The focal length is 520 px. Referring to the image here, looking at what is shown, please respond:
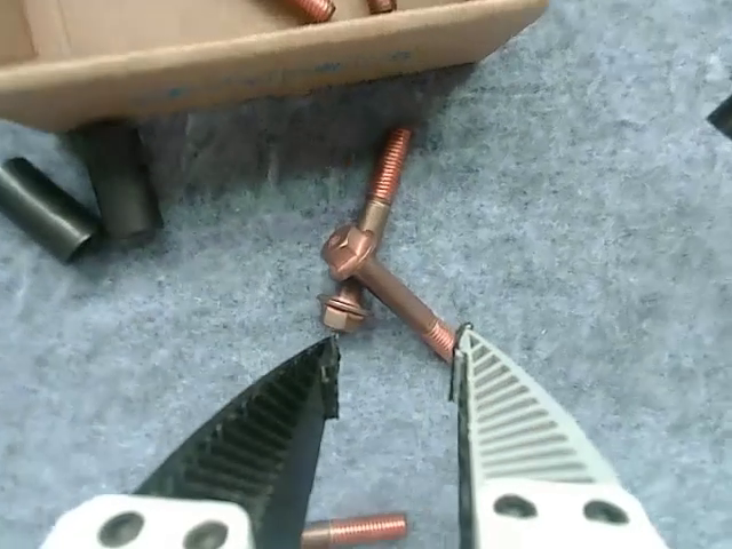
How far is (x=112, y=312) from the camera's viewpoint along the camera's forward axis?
0.585ft

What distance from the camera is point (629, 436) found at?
0.681 ft

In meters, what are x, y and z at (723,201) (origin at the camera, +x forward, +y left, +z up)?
(0.206, -0.142, 0.029)

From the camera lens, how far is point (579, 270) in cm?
19.9

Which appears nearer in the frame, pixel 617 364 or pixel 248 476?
pixel 248 476

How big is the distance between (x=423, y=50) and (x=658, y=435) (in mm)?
175

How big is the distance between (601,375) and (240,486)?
0.541 feet

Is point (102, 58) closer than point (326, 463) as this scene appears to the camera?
Yes

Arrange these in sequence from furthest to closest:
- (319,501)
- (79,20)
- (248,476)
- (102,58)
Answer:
(319,501) > (79,20) > (102,58) > (248,476)

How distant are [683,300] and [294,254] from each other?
0.155m

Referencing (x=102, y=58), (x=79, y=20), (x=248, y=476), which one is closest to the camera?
(x=248, y=476)

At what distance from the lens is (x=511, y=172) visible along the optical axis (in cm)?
19.4

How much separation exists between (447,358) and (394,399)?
2.5cm

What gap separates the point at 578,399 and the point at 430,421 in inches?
2.35

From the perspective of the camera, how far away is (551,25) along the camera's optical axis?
0.632ft

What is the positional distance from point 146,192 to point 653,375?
201 mm

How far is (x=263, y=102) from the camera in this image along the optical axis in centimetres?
18.1

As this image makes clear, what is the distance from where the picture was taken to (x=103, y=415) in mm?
180

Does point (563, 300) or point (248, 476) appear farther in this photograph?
point (563, 300)

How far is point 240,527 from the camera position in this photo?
0.234 feet

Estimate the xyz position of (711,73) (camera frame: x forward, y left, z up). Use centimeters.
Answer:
(20.2, -13.6, 7.8)

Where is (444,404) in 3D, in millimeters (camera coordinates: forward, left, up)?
(197, -30, -50)

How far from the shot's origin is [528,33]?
0.192 meters
